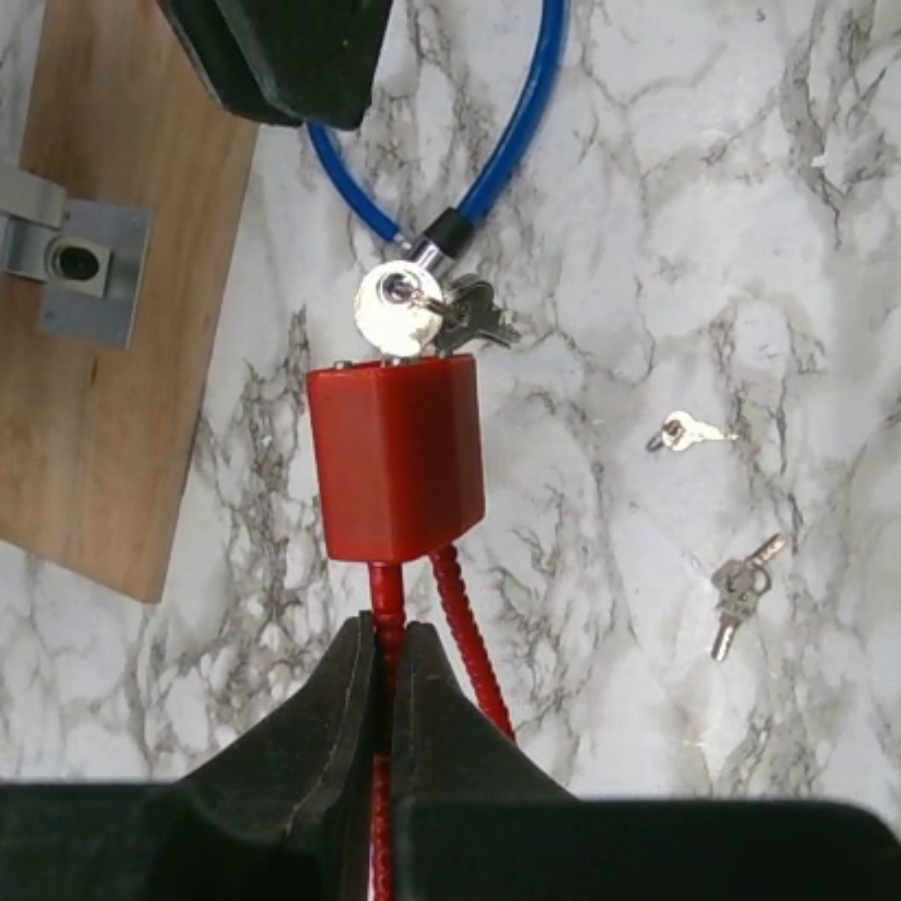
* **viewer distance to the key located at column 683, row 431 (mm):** 451
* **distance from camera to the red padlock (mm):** 129
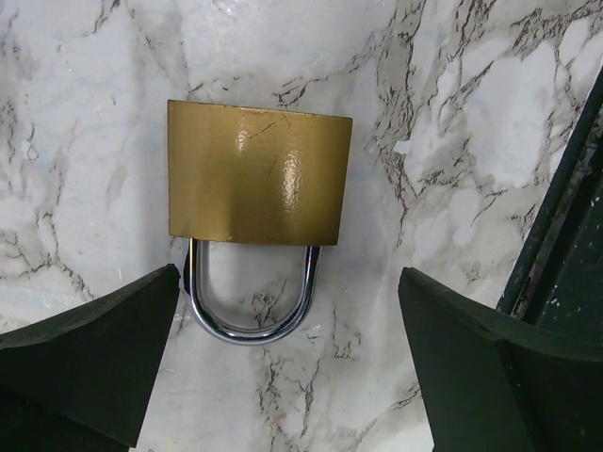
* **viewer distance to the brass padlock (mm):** 133
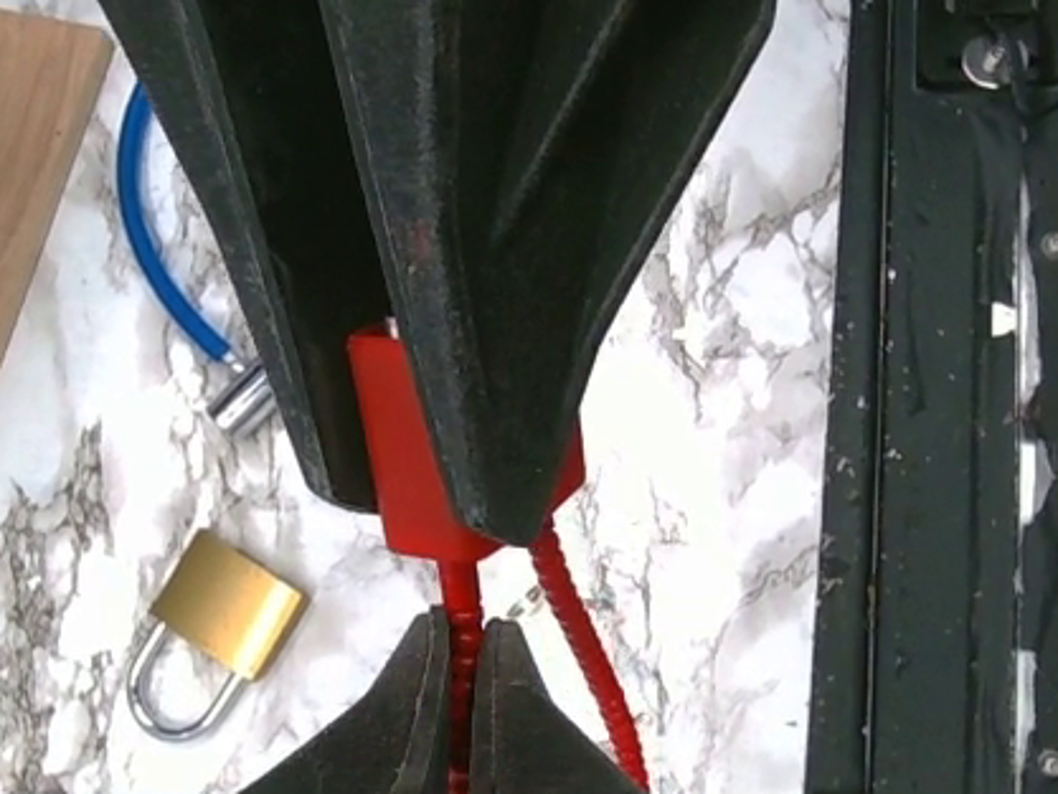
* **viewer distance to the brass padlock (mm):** 488
